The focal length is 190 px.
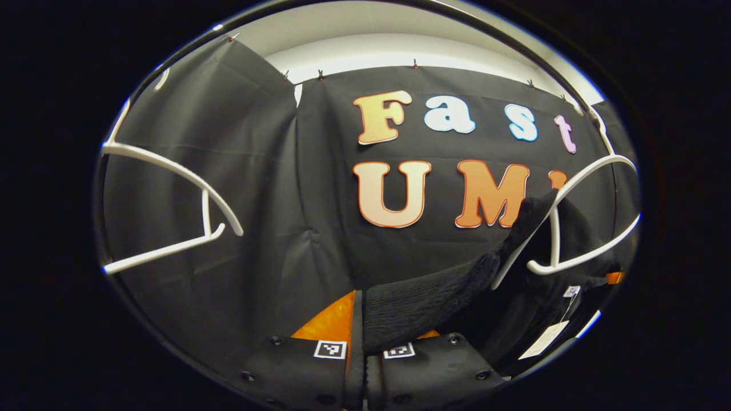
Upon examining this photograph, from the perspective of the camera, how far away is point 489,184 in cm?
58.2

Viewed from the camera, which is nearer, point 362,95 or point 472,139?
point 472,139

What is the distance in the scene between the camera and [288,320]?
569 mm

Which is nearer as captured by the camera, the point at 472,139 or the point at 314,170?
the point at 472,139

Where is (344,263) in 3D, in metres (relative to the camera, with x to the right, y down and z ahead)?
(-0.093, 0.299, 0.815)

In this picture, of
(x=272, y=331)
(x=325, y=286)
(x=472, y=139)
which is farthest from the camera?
(x=325, y=286)

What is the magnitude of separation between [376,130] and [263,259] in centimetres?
74.4

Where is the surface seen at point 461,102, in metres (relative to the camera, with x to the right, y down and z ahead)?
(0.455, -0.561, 0.634)

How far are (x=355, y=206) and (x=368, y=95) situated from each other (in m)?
0.652

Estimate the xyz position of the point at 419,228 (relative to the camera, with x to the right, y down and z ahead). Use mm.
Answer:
(215, 92, 688)

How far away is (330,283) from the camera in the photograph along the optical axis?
77.3 cm

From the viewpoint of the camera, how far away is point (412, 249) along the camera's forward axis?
2.318 ft

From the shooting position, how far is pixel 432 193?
66.1cm

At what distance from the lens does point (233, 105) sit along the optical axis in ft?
1.446

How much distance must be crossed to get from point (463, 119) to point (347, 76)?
72.6 centimetres

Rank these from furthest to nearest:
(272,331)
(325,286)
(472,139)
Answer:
(325,286) → (472,139) → (272,331)

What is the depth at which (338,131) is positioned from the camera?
802 mm

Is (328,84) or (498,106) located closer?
(498,106)

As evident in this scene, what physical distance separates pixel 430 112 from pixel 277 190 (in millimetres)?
754

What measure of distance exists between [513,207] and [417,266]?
0.492 meters

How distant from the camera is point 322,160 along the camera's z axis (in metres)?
0.814

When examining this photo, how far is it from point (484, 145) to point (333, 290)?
99.6 centimetres

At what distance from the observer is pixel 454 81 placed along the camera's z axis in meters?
0.658
